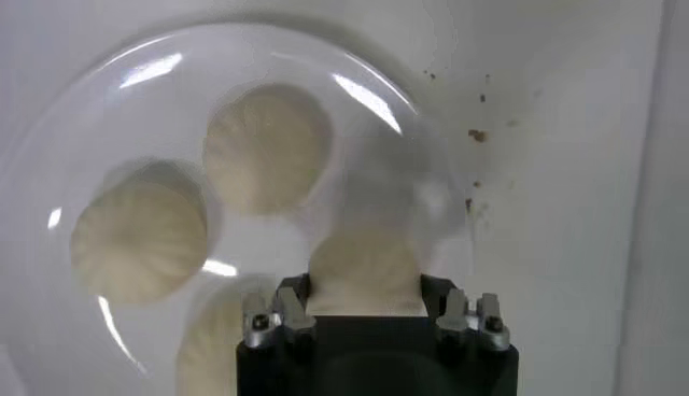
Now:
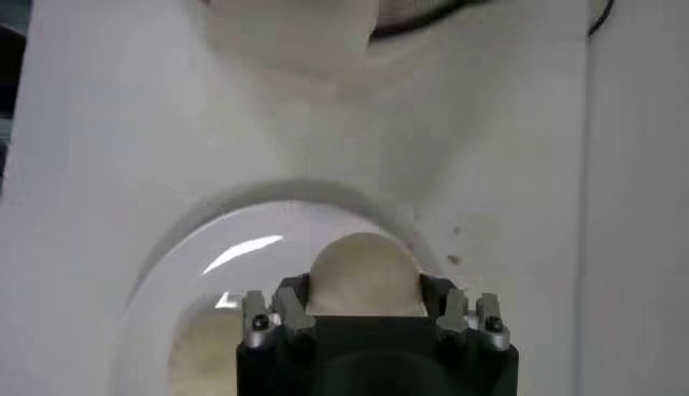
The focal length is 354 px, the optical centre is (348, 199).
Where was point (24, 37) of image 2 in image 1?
out of view
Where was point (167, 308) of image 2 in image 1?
[82, 165]
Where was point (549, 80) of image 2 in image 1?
out of view
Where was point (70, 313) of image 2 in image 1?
out of view
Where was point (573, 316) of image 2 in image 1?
[584, 230]
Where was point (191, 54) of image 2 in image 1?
out of view
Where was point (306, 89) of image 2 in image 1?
out of view
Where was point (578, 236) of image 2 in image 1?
[603, 134]
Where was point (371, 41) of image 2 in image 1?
out of view
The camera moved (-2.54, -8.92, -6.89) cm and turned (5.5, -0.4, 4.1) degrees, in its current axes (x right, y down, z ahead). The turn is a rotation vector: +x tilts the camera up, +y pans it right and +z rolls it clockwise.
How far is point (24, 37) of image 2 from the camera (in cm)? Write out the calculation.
In image 1: out of view, so can't triangulate
Depth by eye ≈ 35.0 cm
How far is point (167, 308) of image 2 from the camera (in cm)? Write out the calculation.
In image 1: (82, 165)
Lens distortion: small
Without the rotation = (82, 165) rotated by (-5.5, 0.4, -4.1) degrees = (86, 218)
Shift in y = 218 − 308 = -90 px
Pixels from centre = 218 − 199 = 19 px
Depth = (focal length × move down − pixels from centre × move ahead) / shift = (354 × (-8.92) − 19 × (-6.89)) / (-90) = (-3157.68 − (-130.91)) / (-90) = -3026.77 / (-90) = 33.6 cm
